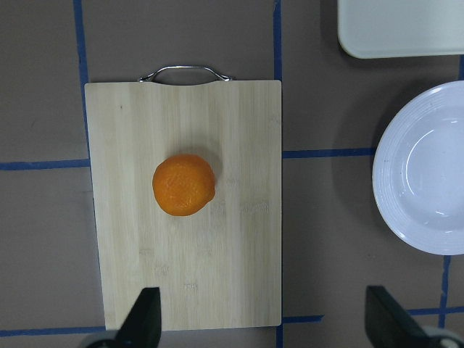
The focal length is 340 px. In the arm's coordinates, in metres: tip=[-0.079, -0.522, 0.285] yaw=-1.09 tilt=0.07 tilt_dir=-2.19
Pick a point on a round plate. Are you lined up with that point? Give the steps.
Round plate: pixel (420, 166)
Spot straight below the gripper: (236, 183)
Gap right in the picture: about 0.246 m
Gap up in the picture: about 0.018 m
Picture right, in the arm's axes = (cos(yaw), sin(yaw)) = (cos(-1.09), sin(-1.09)) = (0.462, -0.887)
Picture up, in the arm's axes = (-sin(yaw), cos(yaw)) = (0.887, 0.462)
Move = gap right * picture right + gap up * picture up = 0.246 * (0.462, -0.887) + 0.018 * (0.887, 0.462) = (0.130, -0.210) m
New position = tip + move = (-0.079, -0.522) + (0.130, -0.210) = (0.051, -0.732) m
Distance to move = sqrt(0.130^2 + (-0.210)^2) = 0.247 m
Lined up (within 0.02 m)? 0.247 >= 0.02, so no
